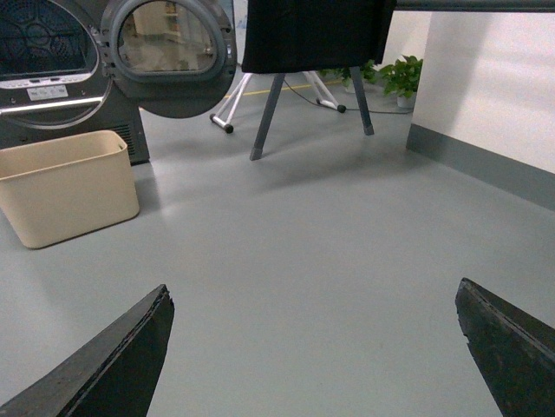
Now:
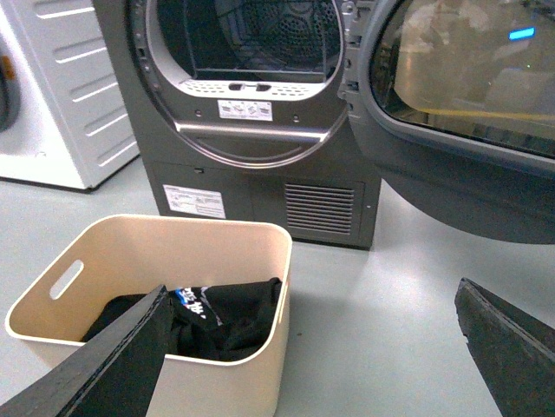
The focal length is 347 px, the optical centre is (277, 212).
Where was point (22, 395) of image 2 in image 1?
on the gripper
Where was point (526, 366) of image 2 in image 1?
on the gripper
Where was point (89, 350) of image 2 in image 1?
on the gripper
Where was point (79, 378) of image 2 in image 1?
on the gripper
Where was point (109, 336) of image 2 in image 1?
on the gripper
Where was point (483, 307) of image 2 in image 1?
on the gripper
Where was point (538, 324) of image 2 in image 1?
on the gripper
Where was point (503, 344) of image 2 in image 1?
on the gripper
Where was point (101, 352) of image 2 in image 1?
on the gripper
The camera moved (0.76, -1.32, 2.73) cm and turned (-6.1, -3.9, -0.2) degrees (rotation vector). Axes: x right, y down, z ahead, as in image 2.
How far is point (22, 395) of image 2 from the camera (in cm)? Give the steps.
Match in image 1: it moves with the camera, so can't triangulate
Depth by eye ≈ 6.2 cm
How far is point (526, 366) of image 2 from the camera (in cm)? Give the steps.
Match in image 1: it moves with the camera, so can't triangulate
Depth by eye ≈ 7.4 cm
